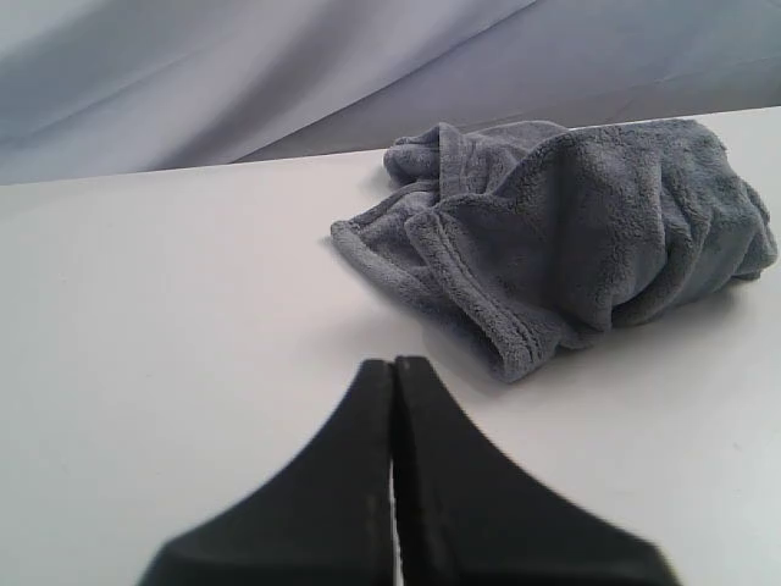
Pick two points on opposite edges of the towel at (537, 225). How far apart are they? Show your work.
Real span ≈ 24.4 cm
Edge pixels: (381, 292), (724, 147)
Span in the image = √((724 − 381)² + (292 − 147)²) = 372 px
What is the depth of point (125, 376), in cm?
41.1
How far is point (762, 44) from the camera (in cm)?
105.6
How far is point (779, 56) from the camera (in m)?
1.067
